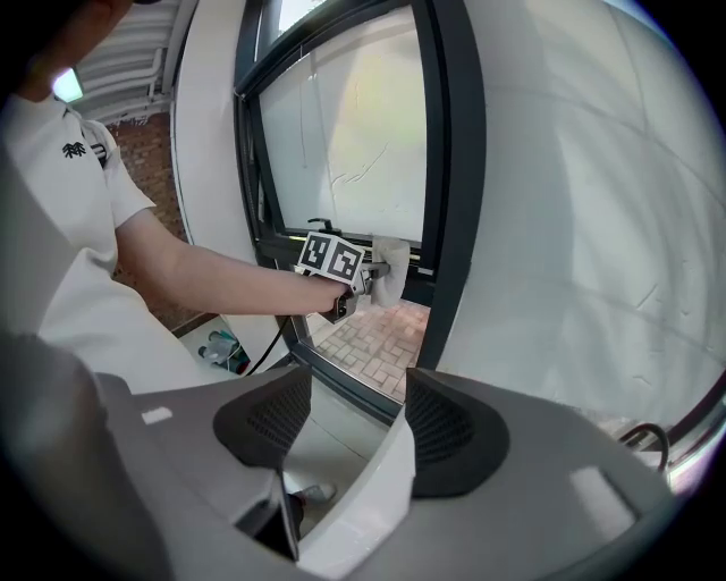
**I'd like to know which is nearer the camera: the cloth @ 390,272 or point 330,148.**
The cloth @ 390,272.

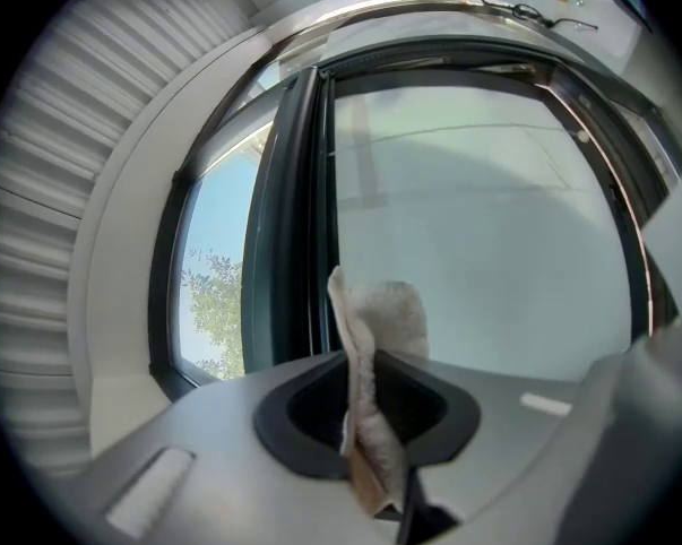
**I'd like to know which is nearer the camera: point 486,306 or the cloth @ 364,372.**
The cloth @ 364,372.

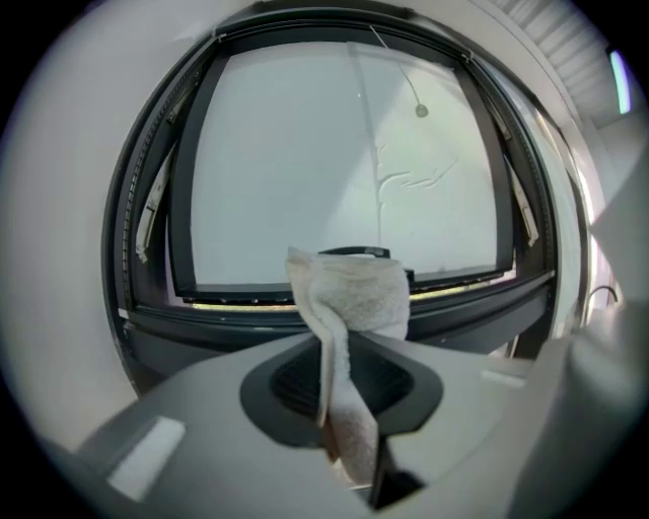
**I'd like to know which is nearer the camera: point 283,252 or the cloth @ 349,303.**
The cloth @ 349,303.

